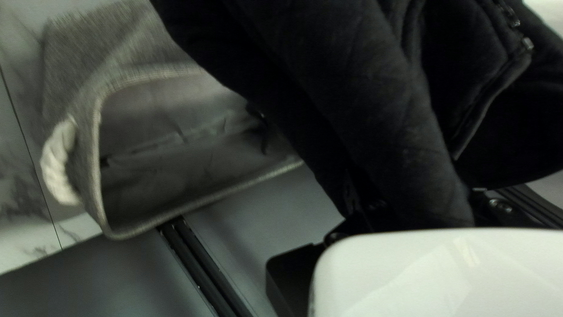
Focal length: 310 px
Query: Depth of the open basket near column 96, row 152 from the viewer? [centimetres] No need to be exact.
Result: 23
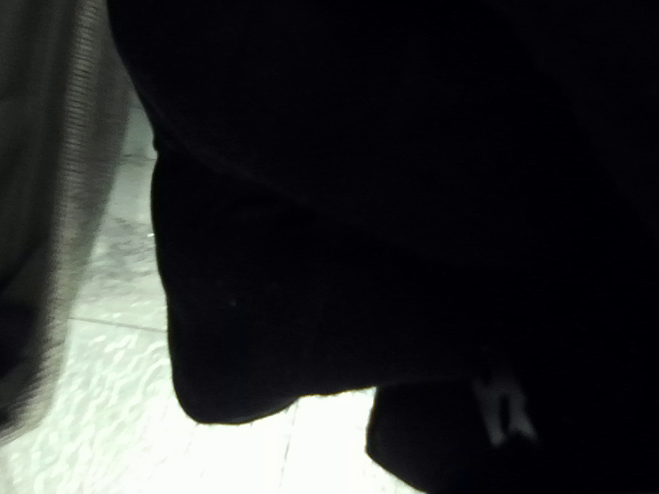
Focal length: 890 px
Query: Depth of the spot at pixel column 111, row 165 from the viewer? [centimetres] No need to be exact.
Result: 37
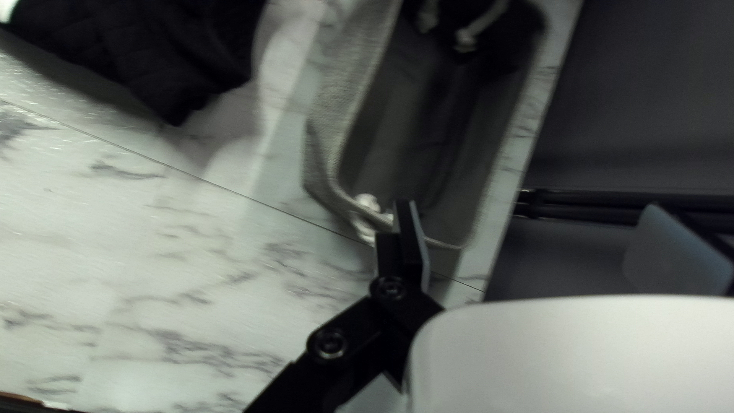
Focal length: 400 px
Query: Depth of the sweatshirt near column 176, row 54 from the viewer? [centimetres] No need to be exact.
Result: 36
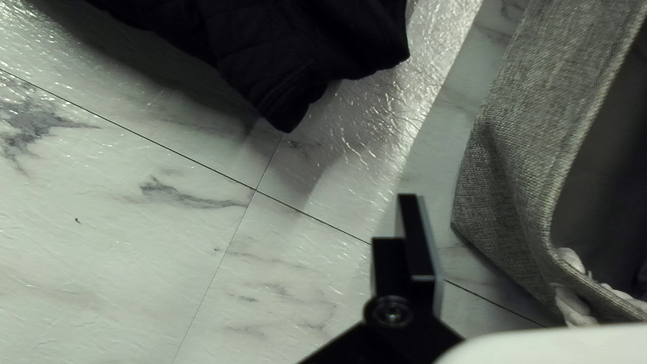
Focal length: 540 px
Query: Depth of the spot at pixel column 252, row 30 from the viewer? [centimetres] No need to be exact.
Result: 29
